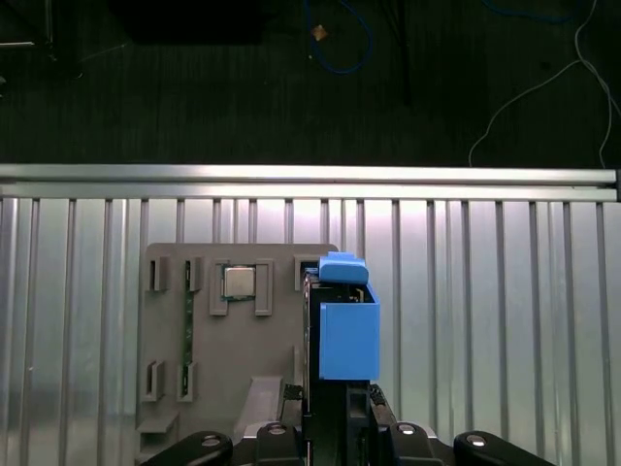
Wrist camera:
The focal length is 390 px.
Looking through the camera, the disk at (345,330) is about 12 cm away.
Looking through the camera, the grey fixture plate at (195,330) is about 40 cm away.
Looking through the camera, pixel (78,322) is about 41 cm away.
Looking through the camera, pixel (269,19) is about 126 cm away.
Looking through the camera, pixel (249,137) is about 124 cm away.
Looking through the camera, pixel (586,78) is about 131 cm away.
